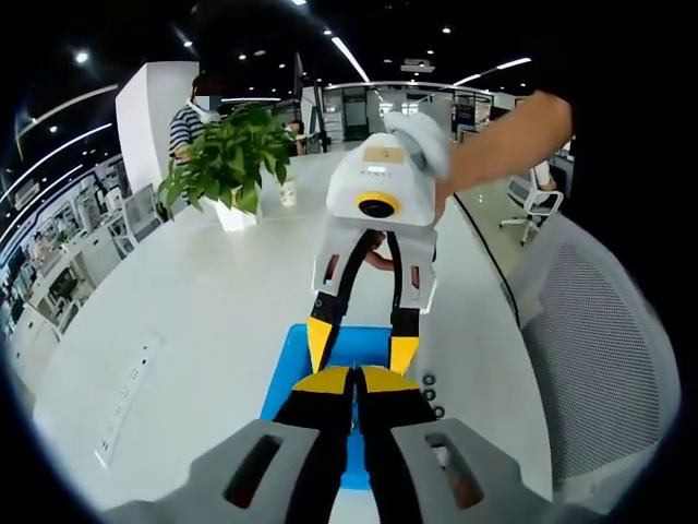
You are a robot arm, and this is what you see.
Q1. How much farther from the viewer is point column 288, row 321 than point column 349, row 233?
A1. about 136 mm

